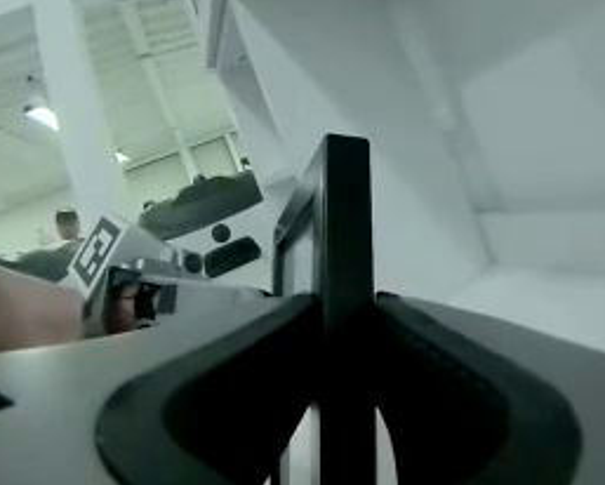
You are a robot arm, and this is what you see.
From the camera's point of view, which is nearer: the spot at <17, 71> or the spot at <377, 48>?
the spot at <377, 48>
Is the spot at <373, 27> nearer than 70 cm to the camera or not? Return a boolean.
true
i need the depth for the spot at <493, 187>
Roughly is fine.
~48 cm
So how far is the spot at <17, 71> from the spot at <137, 288>? Roughly is fine.
~336 cm
Which object has the greater depth, the spot at <175, 83> or the spot at <137, 288>?
the spot at <175, 83>
How far are the spot at <373, 27> and the spot at <175, 83> from each other? Roughly is fine.
~383 cm
Is the gap between the camera and the spot at <533, 34> smaller than 60 cm? Return a boolean.
true
Let me check the distance from the spot at <533, 34> to the spot at <493, 187>. Roughly is fine.
~24 cm
